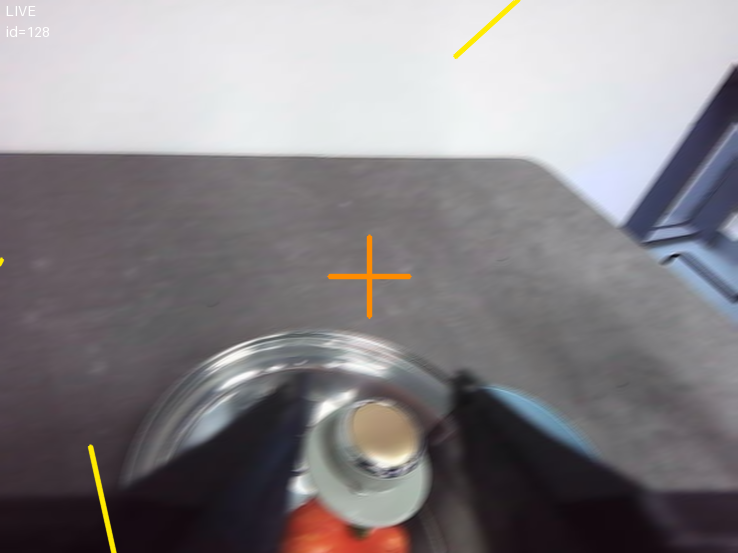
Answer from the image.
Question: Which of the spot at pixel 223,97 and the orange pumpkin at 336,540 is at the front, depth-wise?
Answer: orange pumpkin at 336,540

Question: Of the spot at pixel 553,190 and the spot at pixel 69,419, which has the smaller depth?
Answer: spot at pixel 69,419

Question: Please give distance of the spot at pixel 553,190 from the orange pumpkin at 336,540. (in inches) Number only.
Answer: 37

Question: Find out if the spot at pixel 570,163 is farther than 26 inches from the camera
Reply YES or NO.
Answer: YES.

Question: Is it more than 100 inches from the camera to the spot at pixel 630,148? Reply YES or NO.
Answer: NO.

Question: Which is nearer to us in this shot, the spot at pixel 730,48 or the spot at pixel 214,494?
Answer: spot at pixel 214,494

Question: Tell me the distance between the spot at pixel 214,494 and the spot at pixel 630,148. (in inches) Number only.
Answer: 59

